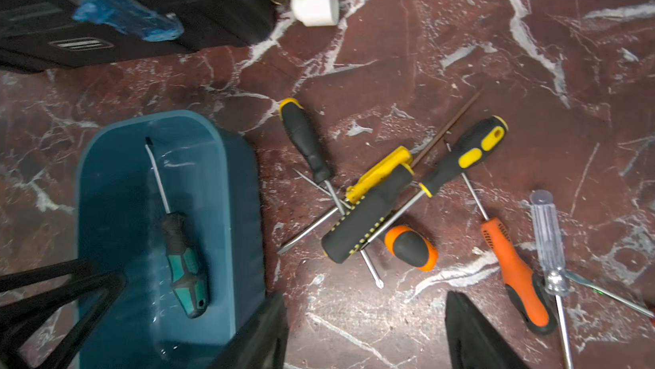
The lateral offset of the handle at (300, 129) from the gripper fingertips is 6.2 centimeters left.
The distance from the fingertips to the black-and-yellow screwdriver at (363, 224) is 11.9 centimeters.
The gripper's remaining advance to be level with the small screwdriver at (188, 272) is 12.3 centimeters.
